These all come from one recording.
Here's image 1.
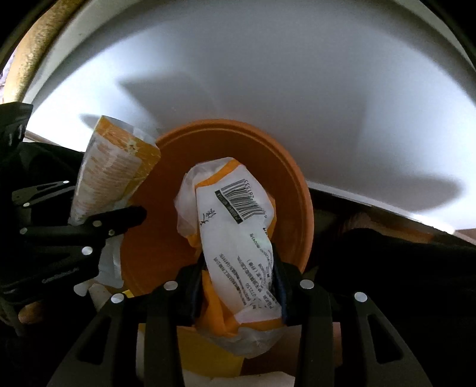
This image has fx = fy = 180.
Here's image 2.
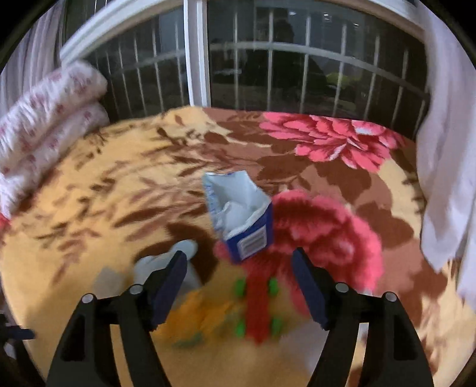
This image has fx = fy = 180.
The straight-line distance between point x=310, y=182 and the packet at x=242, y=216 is seventeen centimetres.
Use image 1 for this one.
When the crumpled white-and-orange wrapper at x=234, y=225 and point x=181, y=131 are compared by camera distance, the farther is point x=181, y=131.
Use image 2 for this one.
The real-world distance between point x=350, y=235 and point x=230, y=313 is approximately seventeen centimetres.
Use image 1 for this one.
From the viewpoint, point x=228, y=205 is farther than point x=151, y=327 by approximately five centimetres.
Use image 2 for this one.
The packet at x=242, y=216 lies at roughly fifteen centimetres from the camera.
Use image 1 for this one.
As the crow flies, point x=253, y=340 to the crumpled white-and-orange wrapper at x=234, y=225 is six centimetres.
